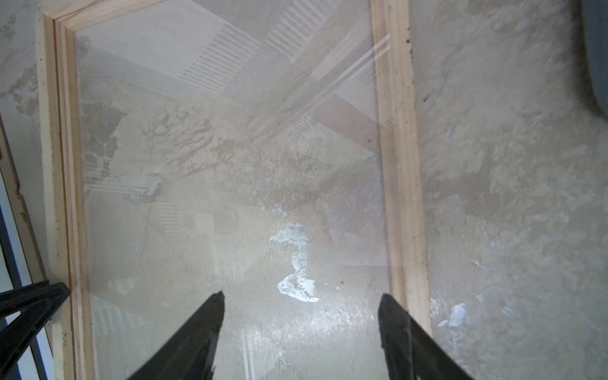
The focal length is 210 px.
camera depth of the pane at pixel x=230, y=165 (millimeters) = 183
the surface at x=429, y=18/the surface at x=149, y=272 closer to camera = surface at x=429, y=18
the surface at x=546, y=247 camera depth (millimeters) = 134
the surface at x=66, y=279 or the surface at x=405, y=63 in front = surface at x=405, y=63
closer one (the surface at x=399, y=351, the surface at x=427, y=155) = surface at x=399, y=351
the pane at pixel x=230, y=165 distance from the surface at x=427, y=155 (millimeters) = 153
